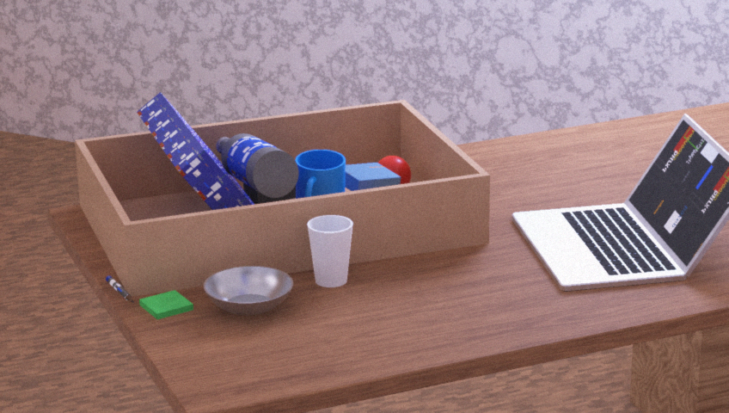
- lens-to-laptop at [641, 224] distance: 3.0 m
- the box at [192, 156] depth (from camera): 2.9 m
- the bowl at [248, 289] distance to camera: 2.8 m
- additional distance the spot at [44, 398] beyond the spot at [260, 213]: 1.6 m
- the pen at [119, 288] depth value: 2.8 m
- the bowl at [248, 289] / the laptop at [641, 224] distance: 0.7 m
